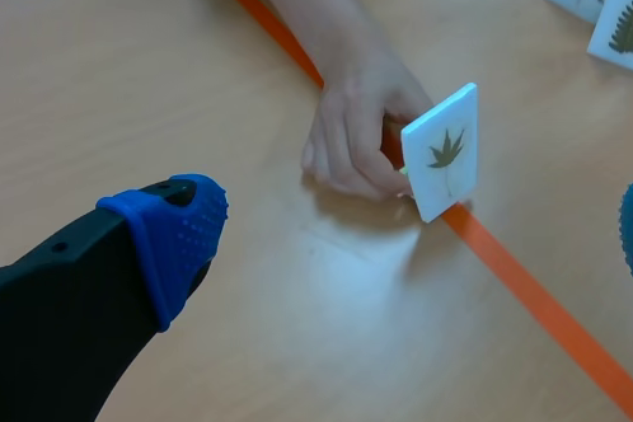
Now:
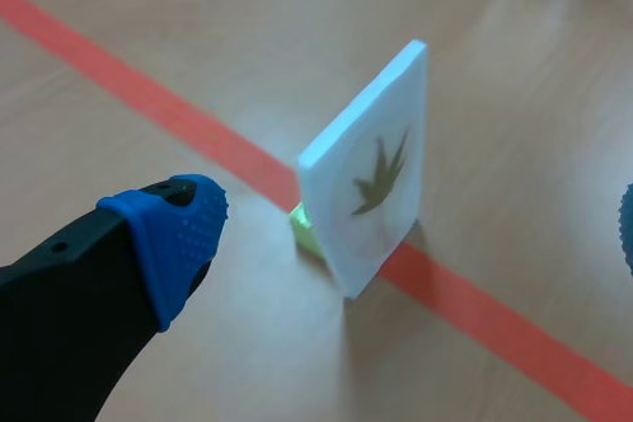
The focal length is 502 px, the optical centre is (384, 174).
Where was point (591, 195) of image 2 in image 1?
[590, 214]
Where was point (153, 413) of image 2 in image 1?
[316, 251]
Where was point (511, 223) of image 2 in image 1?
[532, 215]
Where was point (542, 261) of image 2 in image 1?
[543, 240]
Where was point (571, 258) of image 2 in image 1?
[562, 244]
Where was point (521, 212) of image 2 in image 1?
[541, 212]
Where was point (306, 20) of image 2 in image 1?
[442, 68]
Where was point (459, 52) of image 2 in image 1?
[535, 109]
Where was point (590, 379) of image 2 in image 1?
[548, 305]
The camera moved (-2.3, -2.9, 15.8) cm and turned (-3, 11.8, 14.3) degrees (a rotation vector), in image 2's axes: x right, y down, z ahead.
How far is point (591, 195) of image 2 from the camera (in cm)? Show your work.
Match in image 1: (590, 214)
Lens distortion: small
With the camera's turn undone = (590, 214) rotated by (3, -11.8, -14.3) degrees = (478, 150)
Disparity in x = 478 - 591 = -113 px
Pixels from centre = 478 - 384 = 94 px
Depth = (focal length × move right - pixels from centre × move ahead) / disparity = (502 × (-2.3) - 94 × 15.8) / (-113) = (-1154.6 - 1485.2) / (-113) = -2639.8 / (-113) = 23.4 cm
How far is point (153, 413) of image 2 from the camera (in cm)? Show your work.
Match in image 1: (316, 251)
Lens distortion: small
With the camera's turn undone = (316, 251) rotated by (3, -11.8, -14.3) degrees = (227, 256)
Disparity in y = 256 - 413 = -157 px
Pixels from centre = 256 - 174 = 82 px
Depth = (focal length × move down - pixels from centre × move ahead) / disparity = (502 × (-2.9) - 82 × 15.8) / (-157) = (-1455.8 - 1295.6) / (-157) = -2751.4 / (-157) = 17.5 cm
